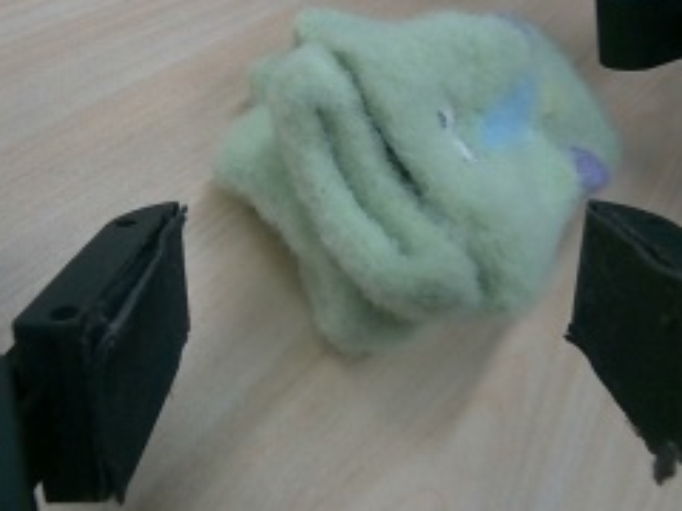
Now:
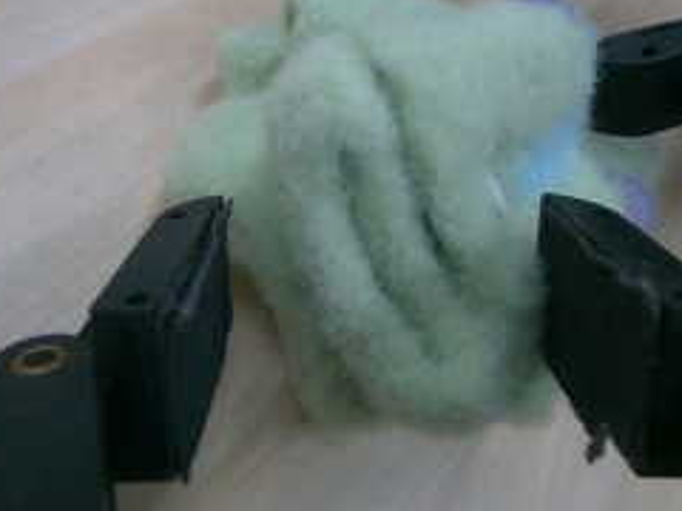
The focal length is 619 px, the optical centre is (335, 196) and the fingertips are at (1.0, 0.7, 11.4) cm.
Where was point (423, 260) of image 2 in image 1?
[390, 185]
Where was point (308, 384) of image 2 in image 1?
[327, 313]
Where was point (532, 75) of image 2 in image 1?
[467, 56]
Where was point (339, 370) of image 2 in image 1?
[354, 291]
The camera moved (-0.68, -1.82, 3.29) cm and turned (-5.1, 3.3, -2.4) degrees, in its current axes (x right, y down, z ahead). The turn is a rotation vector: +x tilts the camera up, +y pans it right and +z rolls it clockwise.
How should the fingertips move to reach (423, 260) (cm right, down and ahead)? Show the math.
Same point in image 1: (390, 185)
Lens distortion: small
Without the rotation = (390, 185) rotated by (5.1, -3.3, 2.4) degrees = (356, 131)
Parallax in y = 131 - 260 = -129 px
Pixels from centre = 131 - 196 = -65 px
Depth = (focal length * move down - pixels from centre * move ahead) / parallax = (619 * (-1.82) - (-65) * 3.29) / (-129) = (-1126.58 - (-213.85)) / (-129) = -912.73 / (-129) = 7.1 cm
Right of the camera = (x - centre x) * depth / focal length = (423 - 335) * 7.1 / 619 = 1.0 cm
Down from the camera = (y - centre y) * depth / focal length = (260 - 196) * 7.1 / 619 = 0.7 cm
From the fingertips = (right, down, depth) - fingertips = (1.0, 0.7, 7.1) - (1.0, 0.7, 11.4) = (0.0, 0.0, -4.3) cm
Would closing now pinch that exact spot? maybe
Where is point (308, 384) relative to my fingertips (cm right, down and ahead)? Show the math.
Same point in image 1: (327, 313)
Lens distortion: small
Without the rotation = (327, 313) rotated by (5.1, -3.3, 2.4) degrees = (288, 256)
Parallax in y = 256 - 384 = -128 px
Pixels from centre = 256 - 196 = 60 px
Depth = (focal length * move down - pixels from centre * move ahead) / parallax = (619 * (-1.82) - 60 * 3.29) / (-128) = (-1126.58 - 197.4) / (-128) = -1323.98 / (-128) = 10.3 cm
Right of the camera = (x - centre x) * depth / focal length = (308 - 335) * 10.3 / 619 = -0.4 cm
Down from the camera = (y - centre y) * depth / focal length = (384 - 196) * 10.3 / 619 = 3.1 cm
From the fingertips = (right, down, depth) - fingertips = (-0.4, 3.1, 10.3) - (1.0, 0.7, 11.4) = (-1.4, 2.4, -1.1) cm
Would closing now pinch that exact spot? no
